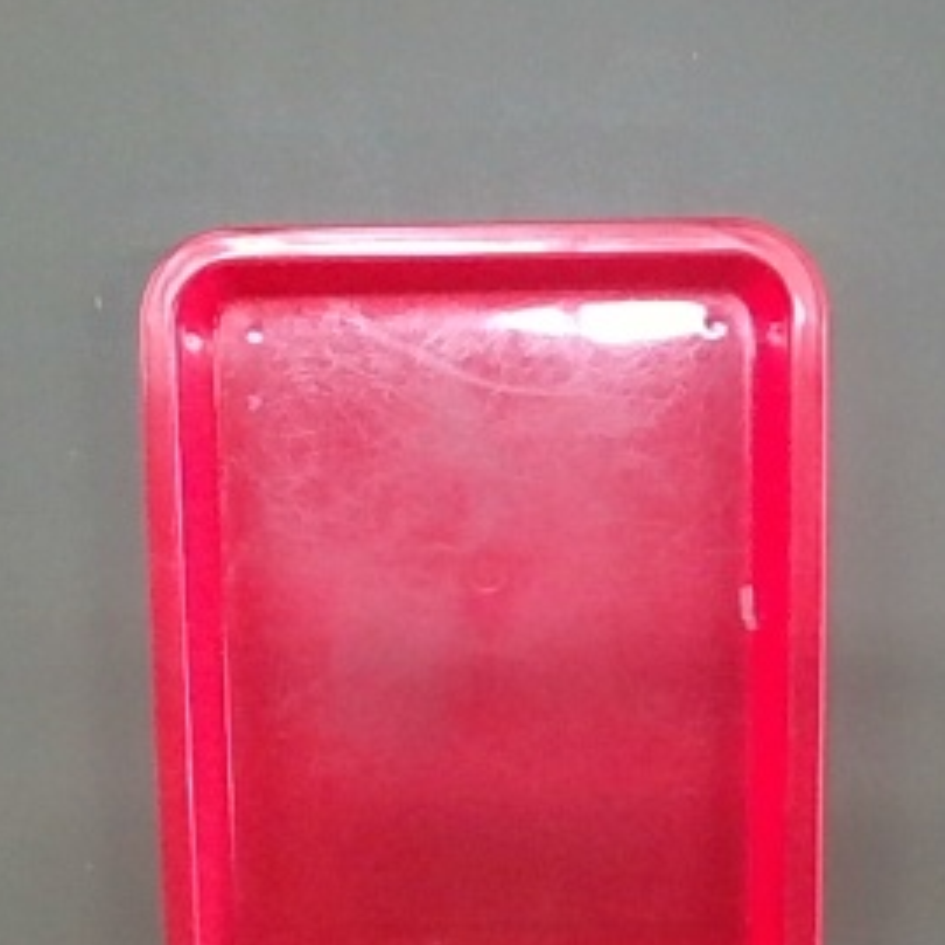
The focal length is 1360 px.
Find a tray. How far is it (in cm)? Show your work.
Position in the image: (481, 481)
Opposite edges: (154, 642), (819, 635)
Size in the image = sqrt((819 - 154)^2 + (642 - 635)^2) = 665 px
Physical size: about 26.5 cm
Distance = focal length * physical size / size in the image = 1360 * 26.5 / 665 = 54.2 cm
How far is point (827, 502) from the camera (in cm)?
55.5
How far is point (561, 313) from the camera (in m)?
0.55
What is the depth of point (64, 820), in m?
0.58
